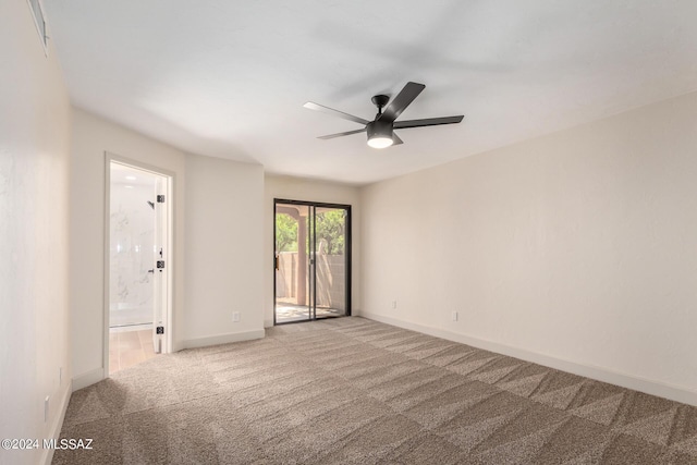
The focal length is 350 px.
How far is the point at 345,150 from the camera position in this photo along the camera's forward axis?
14.1ft

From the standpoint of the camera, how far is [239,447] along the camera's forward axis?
7.32 feet

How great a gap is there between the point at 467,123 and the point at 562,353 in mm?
2569

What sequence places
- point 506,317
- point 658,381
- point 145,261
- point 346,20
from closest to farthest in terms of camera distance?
point 346,20 → point 658,381 → point 506,317 → point 145,261

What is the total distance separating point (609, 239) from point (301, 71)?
10.4 feet

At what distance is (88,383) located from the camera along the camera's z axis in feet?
10.4

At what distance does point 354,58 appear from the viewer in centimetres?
224

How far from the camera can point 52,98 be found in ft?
7.36

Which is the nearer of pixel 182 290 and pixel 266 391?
pixel 266 391

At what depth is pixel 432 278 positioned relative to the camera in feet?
17.0

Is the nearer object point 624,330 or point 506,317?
point 624,330

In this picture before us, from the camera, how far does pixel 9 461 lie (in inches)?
52.8

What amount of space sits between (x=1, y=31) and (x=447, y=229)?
4.62 meters

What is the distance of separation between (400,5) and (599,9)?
3.43 feet

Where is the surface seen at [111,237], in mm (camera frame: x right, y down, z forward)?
(-4073, 94, 5953)

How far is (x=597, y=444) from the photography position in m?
2.25

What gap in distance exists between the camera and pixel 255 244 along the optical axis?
16.3ft

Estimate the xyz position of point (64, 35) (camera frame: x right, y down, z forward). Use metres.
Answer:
(-1.66, -1.15, 2.02)

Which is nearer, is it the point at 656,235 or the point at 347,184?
the point at 656,235

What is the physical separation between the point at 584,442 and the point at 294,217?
4.96 metres

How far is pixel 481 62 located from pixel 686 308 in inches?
102

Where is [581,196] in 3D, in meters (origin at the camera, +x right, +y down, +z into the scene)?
(2.36, -0.36, 3.51)

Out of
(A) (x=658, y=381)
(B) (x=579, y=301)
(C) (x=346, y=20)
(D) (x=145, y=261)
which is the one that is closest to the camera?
(C) (x=346, y=20)
